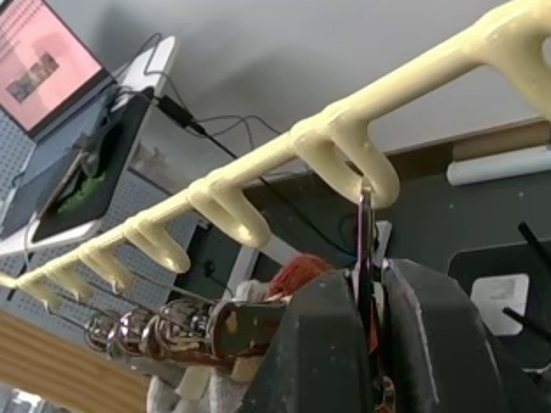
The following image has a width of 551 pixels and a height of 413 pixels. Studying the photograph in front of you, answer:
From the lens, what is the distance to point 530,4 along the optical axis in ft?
0.296

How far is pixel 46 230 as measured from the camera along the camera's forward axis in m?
1.214

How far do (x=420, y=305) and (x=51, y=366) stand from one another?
491 mm

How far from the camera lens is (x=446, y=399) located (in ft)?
0.215

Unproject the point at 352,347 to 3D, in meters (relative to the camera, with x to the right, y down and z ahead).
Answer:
(0.008, 0.015, 0.075)

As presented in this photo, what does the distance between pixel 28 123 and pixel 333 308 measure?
5.083ft

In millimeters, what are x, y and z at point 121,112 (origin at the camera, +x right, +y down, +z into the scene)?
(-267, -163, 1206)

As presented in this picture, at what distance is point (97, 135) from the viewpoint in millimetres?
1210

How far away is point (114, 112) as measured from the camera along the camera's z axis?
4.036 feet

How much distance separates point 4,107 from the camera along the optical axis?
1.531 metres

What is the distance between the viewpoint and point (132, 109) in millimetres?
1186

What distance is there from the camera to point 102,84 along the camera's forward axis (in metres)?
1.336

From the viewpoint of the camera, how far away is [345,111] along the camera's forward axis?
111 millimetres

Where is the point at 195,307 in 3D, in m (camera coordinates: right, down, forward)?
(-0.018, 0.022, 0.152)
